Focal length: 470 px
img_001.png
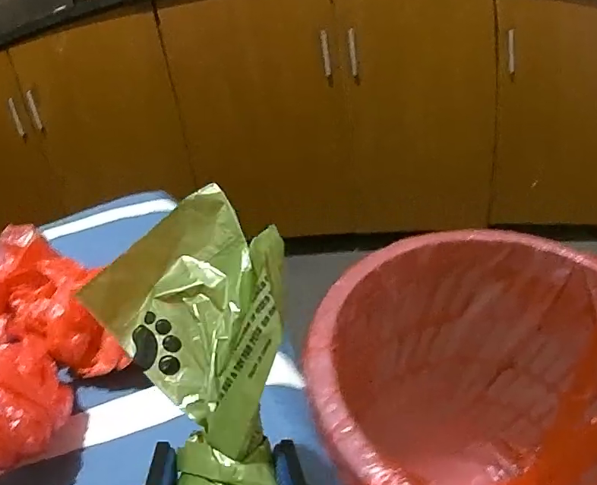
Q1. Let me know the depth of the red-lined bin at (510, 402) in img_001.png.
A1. 41.2 centimetres, roughly.

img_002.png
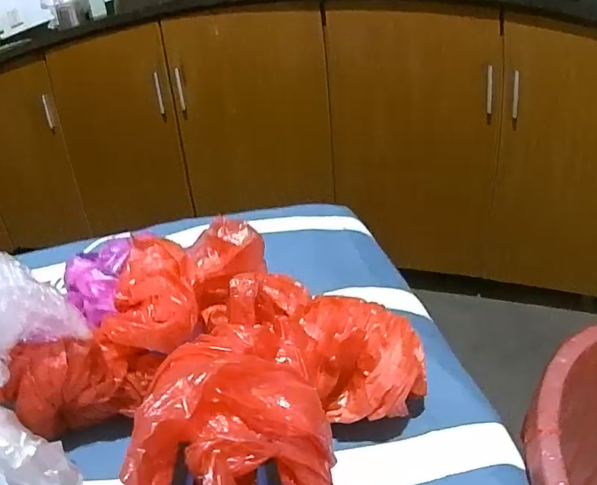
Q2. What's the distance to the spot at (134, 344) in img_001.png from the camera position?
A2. Estimated at 11.5 centimetres.

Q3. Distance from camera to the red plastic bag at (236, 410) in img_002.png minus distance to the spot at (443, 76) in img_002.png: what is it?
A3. Just about -82.7 centimetres.

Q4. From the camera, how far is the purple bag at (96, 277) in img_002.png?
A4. The purple bag at (96, 277) in img_002.png sits about 28.2 centimetres away.

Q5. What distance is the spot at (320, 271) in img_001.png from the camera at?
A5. Estimated at 120.6 centimetres.

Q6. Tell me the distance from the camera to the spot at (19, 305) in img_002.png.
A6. It's about 18.5 centimetres away.

